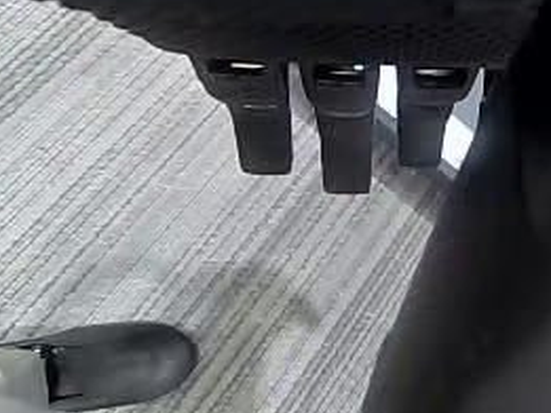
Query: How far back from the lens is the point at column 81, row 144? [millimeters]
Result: 633 millimeters
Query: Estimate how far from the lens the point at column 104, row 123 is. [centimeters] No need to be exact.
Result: 64 centimeters
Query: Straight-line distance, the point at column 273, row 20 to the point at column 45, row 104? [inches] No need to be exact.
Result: 24 inches
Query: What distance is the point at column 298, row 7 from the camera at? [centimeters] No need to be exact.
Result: 6 centimeters
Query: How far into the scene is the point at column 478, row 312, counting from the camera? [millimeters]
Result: 62 millimeters
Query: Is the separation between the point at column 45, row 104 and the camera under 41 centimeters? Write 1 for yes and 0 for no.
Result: 0
